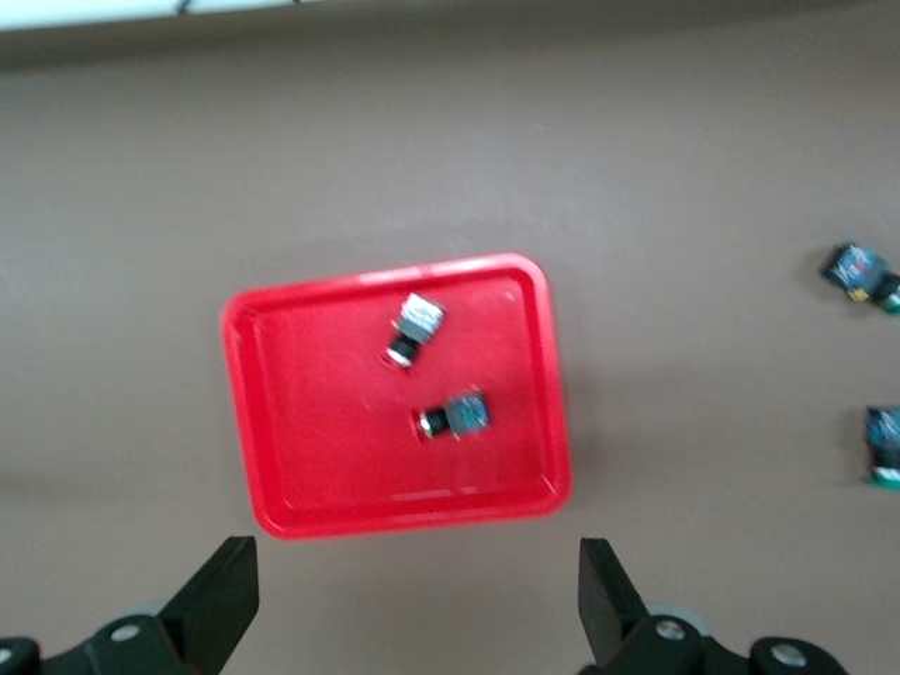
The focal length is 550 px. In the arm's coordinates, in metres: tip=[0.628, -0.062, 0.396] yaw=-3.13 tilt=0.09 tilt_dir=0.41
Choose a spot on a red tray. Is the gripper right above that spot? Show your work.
Red tray: pixel (339, 463)
Going straight down, the gripper lands at: (477, 356)
Gap right in the image ~ -0.148 m
Gap up in the image ~ -0.114 m
Image right, in the arm's axes = (cos(yaw), sin(yaw)) = (cos(-3.13), sin(-3.13)) = (-1.000, -0.012)
Image up, in the arm's axes = (-sin(yaw), cos(yaw)) = (0.012, -1.000)
Move = gap right * image right + gap up * image up = -0.148 * (-1.000, -0.012) + (-0.114) * (0.012, -1.000) = (0.147, 0.116) m
Goal = tip + move = (0.628, -0.062) + (0.147, 0.116) = (0.775, 0.054) m
Length of the move = sqrt(0.147**2 + 0.116**2) = 0.187 m
Lined up (within 0.02 m)? 0.187 >= 0.02, so no
